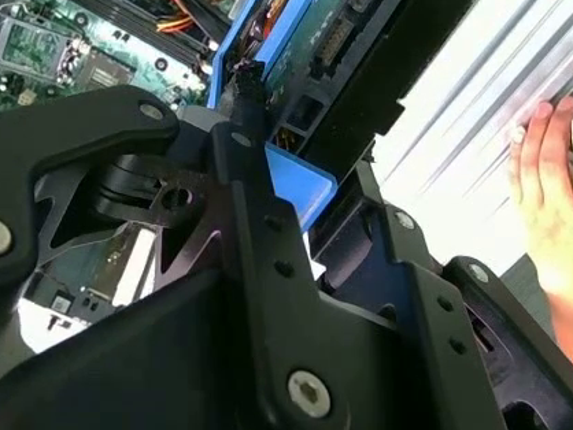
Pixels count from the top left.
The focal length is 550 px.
For this image, determine the depth of the surface at x=100, y=260.
A) 2.096 m
B) 0.482 m
C) 0.786 m
D) 1.284 m
B)
I want to know how far the surface at x=166, y=204 is from the surface at x=229, y=269.
A) 0.008 m
B) 0.017 m
C) 0.035 m
C)
the camera and the surface at x=100, y=103 more than 0.06 m apart?
A) No
B) Yes
B)
I want to know how far the surface at x=87, y=293 is from the camera.
A) 0.448 m
B) 0.664 m
A)
